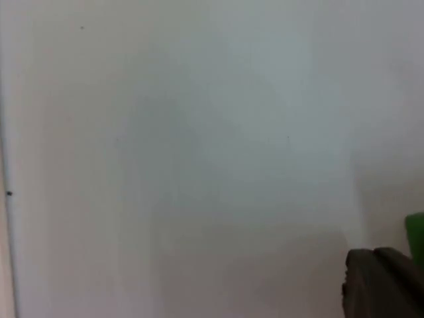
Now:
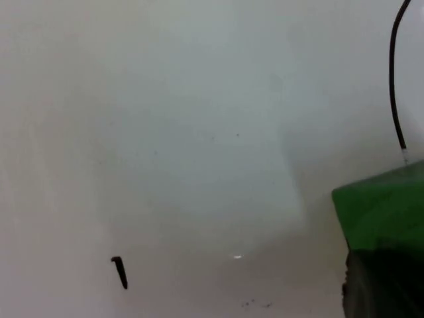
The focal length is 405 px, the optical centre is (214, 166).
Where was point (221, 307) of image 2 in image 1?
out of view
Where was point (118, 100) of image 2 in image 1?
[379, 132]
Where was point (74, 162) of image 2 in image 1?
[341, 185]
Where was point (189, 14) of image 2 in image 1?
out of view
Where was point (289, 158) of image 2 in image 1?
out of view
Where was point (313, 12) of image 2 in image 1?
out of view
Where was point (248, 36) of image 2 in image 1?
out of view
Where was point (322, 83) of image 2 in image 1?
out of view
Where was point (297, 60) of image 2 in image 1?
out of view
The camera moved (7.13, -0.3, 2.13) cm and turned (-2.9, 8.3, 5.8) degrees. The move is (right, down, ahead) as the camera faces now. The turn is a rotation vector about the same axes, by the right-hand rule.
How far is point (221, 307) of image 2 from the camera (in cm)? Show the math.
In image 1: out of view, so can't triangulate
Depth by eye: about 13.9 cm
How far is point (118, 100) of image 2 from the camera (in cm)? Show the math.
In image 1: (379, 132)
Lens distortion: small
Corrected for the turn = (379, 132) rotated by (2.9, -8.3, -5.8) degrees = (310, 100)
Shift in x = 310 - 118 = 192 px
Pixels from centre = 310 - 214 = 96 px
Depth = (focal length * move right - pixels from centre * move ahead) / shift = (405 * 7.13 - 96 * 2.13) / 192 = (2887.65 - 204.48) / 192 = 2683.17 / 192 = 14.0 cm
